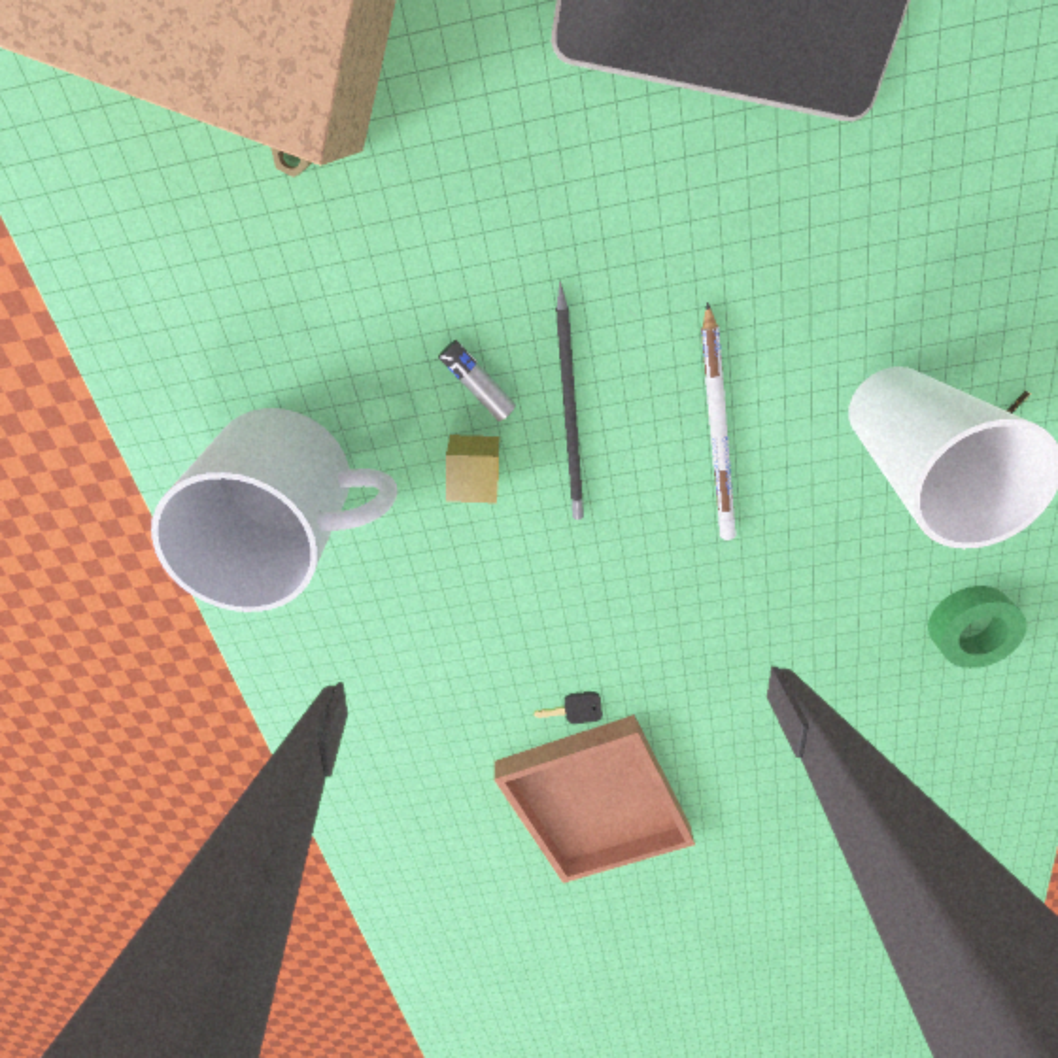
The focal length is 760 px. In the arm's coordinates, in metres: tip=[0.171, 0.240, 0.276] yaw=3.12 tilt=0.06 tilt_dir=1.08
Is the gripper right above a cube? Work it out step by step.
Cube: at (471, 469)
Where the gripper would land: (536, 343)
Error right in the picture ≈ -0.039 m
Error up in the picture ≈ -0.063 m
Picture right, in the arm's axes = (cos(yaw), sin(yaw)) = (cos(3.12), sin(3.12)) = (-1.000, 0.022)
Picture up, in the arm's axes = (-sin(yaw), cos(yaw)) = (-0.022, -1.000)
Move = error right * picture right + error up * picture up = -0.039 * (-1.000, 0.022) + (-0.063) * (-0.022, -1.000) = (0.040, 0.062) m
New position = tip + move = (0.171, 0.240) + (0.040, 0.062) = (0.211, 0.302) m
Length of the move = sqrt(0.040^2 + 0.062^2) = 0.074 m
Lined up (within 0.02 m)? 0.074 >= 0.02, so no
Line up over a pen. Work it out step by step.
Pen: at (569, 403)
Where the gripper would land: (536, 343)
Error right in the picture ≈ 0.018 m
Error up in the picture ≈ -0.034 m
Picture right, in the arm's axes = (cos(yaw), sin(yaw)) = (cos(3.12), sin(3.12)) = (-1.000, 0.022)
Picture up, in the arm's axes = (-sin(yaw), cos(yaw)) = (-0.022, -1.000)
Move = error right * picture right + error up * picture up = 0.018 * (-1.000, 0.022) + (-0.034) * (-0.022, -1.000) = (-0.017, 0.034) m
New position = tip + move = (0.171, 0.240) + (-0.017, 0.034) = (0.154, 0.274) m
Length of the move = sqrt((-0.017)^2 + 0.034^2) = 0.038 m
Lined up already (within 0.02 m)? 0.038 >= 0.02, so no
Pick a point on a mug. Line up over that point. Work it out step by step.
Mug: at (252, 528)
Where the gripper would land: (536, 343)
Error right in the picture ≈ -0.178 m
Error up in the picture ≈ -0.109 m
Picture right, in the arm's axes = (cos(yaw), sin(yaw)) = (cos(3.12), sin(3.12)) = (-1.000, 0.022)
Picture up, in the arm's axes = (-sin(yaw), cos(yaw)) = (-0.022, -1.000)
Move = error right * picture right + error up * picture up = -0.178 * (-1.000, 0.022) + (-0.109) * (-0.022, -1.000) = (0.180, 0.105) m
New position = tip + move = (0.171, 0.240) + (0.180, 0.105) = (0.351, 0.345) m
Length of the move = sqrt(0.180^2 + 0.105^2) = 0.208 m
Lined up already (within 0.02 m)? 0.208 >= 0.02, so no
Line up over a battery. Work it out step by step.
Battery: at (477, 380)
Where the gripper would land: (536, 343)
Error right in the picture ≈ -0.034 m
Error up in the picture ≈ -0.017 m
Picture right, in the arm's axes = (cos(yaw), sin(yaw)) = (cos(3.12), sin(3.12)) = (-1.000, 0.022)
Picture up, in the arm's axes = (-sin(yaw), cos(yaw)) = (-0.022, -1.000)
Move = error right * picture right + error up * picture up = -0.034 * (-1.000, 0.022) + (-0.017) * (-0.022, -1.000) = (0.034, 0.016) m
New position = tip + move = (0.171, 0.240) + (0.034, 0.016) = (0.205, 0.256) m
Length of the move = sqrt(0.034^2 + 0.016^2) = 0.038 m
Lined up already (within 0.02 m)? 0.038 >= 0.02, so no
